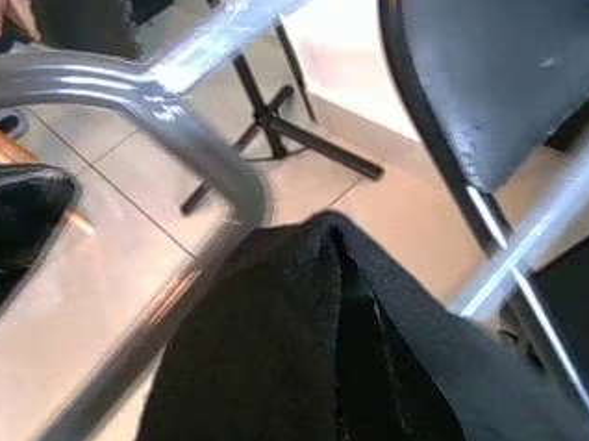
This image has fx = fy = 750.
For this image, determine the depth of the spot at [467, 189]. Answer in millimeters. 500mm
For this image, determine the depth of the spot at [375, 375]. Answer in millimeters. 81mm
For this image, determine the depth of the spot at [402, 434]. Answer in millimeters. 73mm
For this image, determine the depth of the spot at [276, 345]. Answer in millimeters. 81mm
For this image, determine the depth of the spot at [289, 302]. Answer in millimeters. 89mm
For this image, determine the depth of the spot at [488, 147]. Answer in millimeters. 494mm
